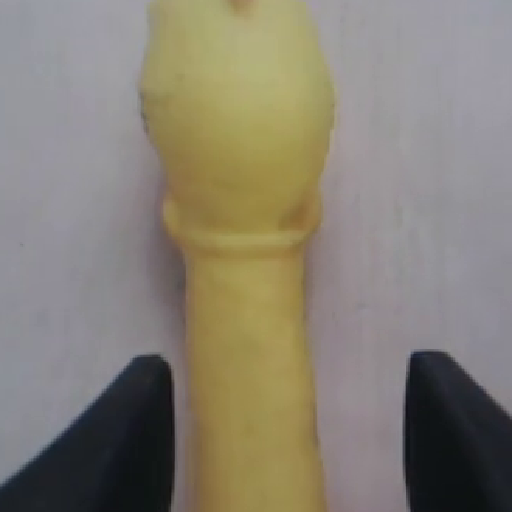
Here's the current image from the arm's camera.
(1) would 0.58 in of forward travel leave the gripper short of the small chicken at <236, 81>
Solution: yes
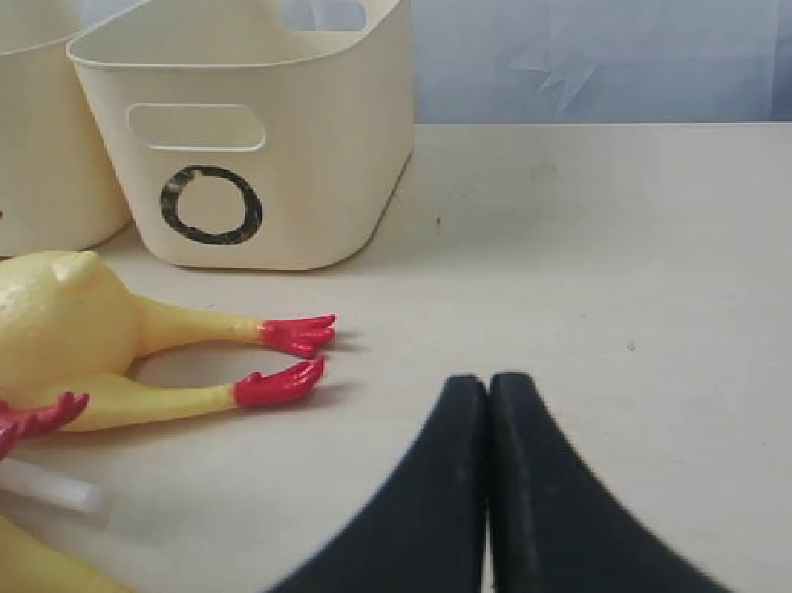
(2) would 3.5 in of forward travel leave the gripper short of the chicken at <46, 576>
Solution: yes
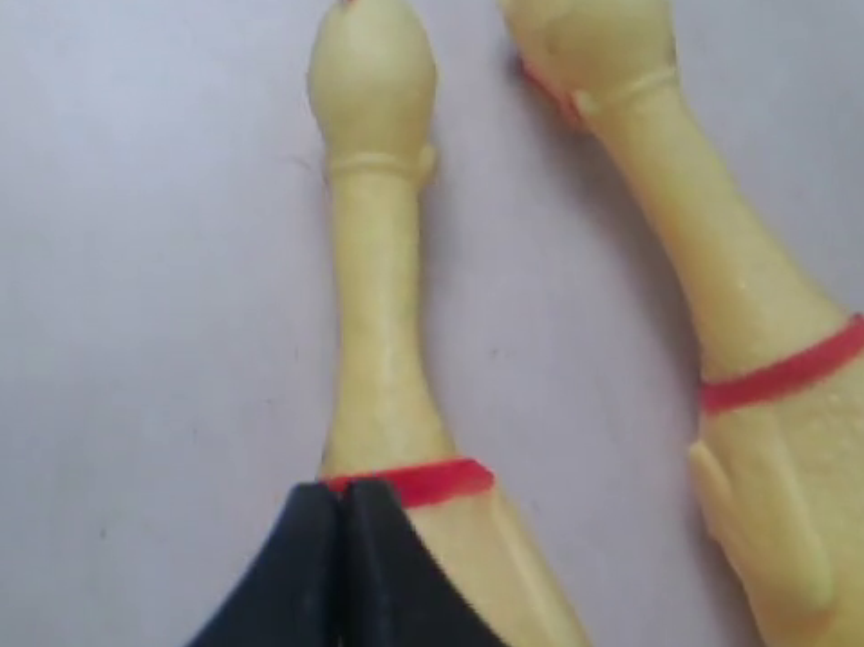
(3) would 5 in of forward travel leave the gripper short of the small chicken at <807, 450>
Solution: no
